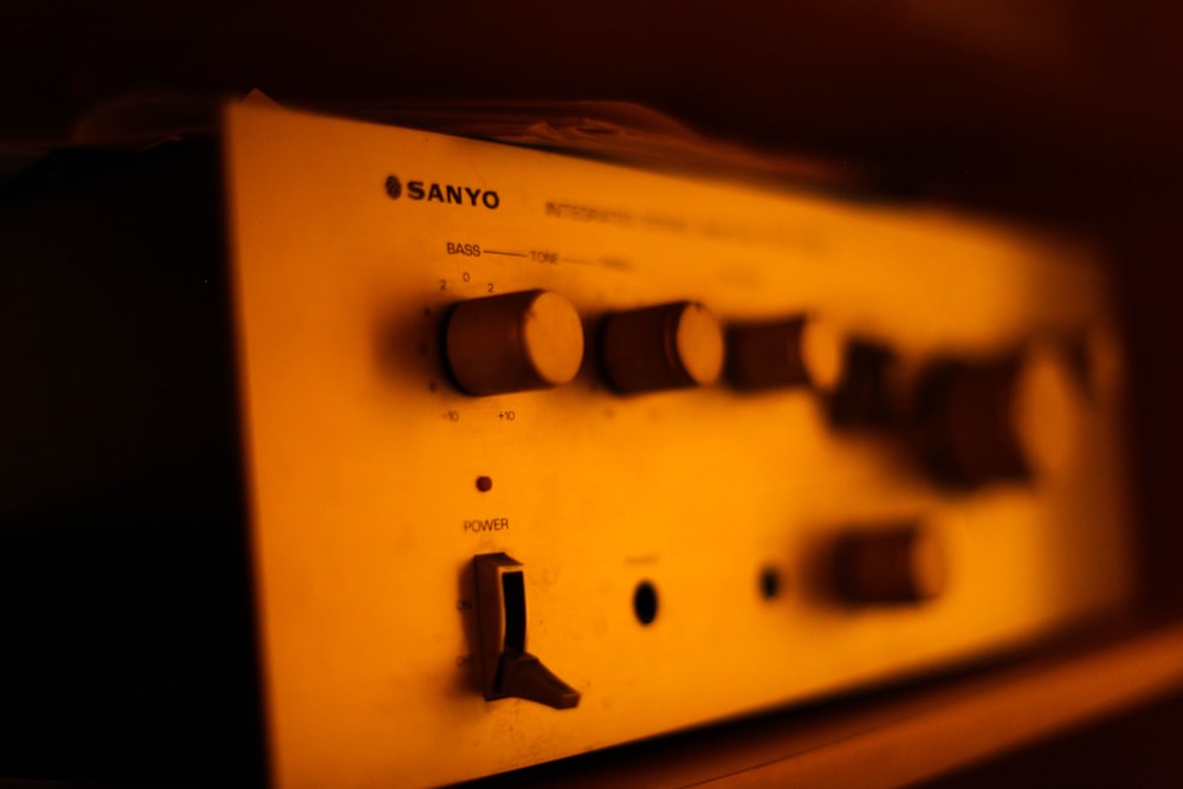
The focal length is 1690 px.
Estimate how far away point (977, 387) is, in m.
0.43
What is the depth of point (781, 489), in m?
0.38
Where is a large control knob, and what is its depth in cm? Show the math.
Location: (999, 418)
Edges: (919, 434), (1079, 401)
Size in the image = sqrt((1079 - 919)**2 + (434 - 401)**2) = 163 px
Physical size ~ 4.1 cm
Distance = focal length * physical size / size in the image = 1690 * 4.1 / 163 = 42.5 cm
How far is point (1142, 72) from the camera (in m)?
0.47
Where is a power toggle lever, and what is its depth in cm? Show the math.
Location: (511, 638)
Edges: (482, 554), (538, 703)
Size in the image = sqrt((538 - 482)**2 + (703 - 554)**2) = 159 px
Physical size ~ 2.9 cm
Distance = focal length * physical size / size in the image = 1690 * 2.9 / 159 = 30.8 cm
